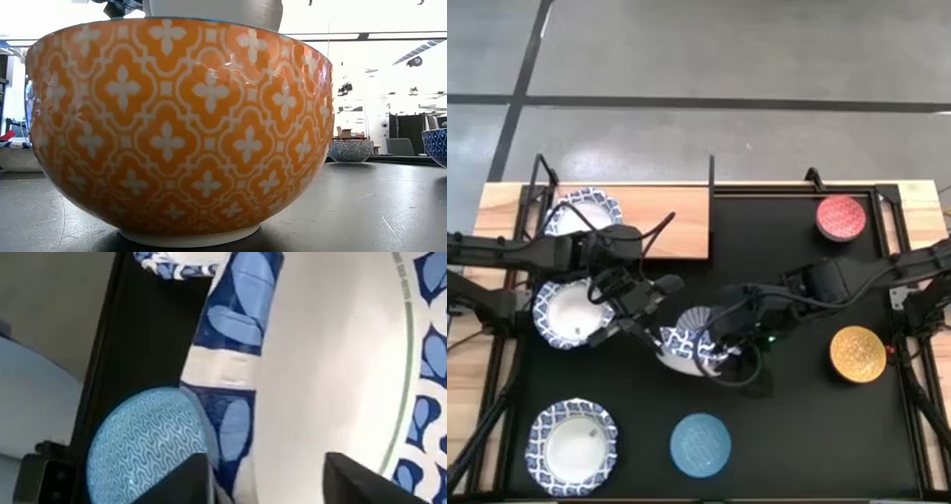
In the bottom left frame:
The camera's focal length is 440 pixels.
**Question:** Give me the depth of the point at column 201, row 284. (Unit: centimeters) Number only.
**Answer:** 44.7

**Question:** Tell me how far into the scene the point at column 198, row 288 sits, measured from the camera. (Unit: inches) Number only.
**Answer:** 17.6

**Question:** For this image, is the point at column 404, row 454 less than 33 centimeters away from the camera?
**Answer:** yes

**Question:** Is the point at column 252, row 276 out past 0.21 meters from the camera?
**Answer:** no

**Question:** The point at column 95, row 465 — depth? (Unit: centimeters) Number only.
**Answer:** 33.8

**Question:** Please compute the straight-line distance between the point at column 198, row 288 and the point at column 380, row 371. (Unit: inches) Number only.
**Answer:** 12.2

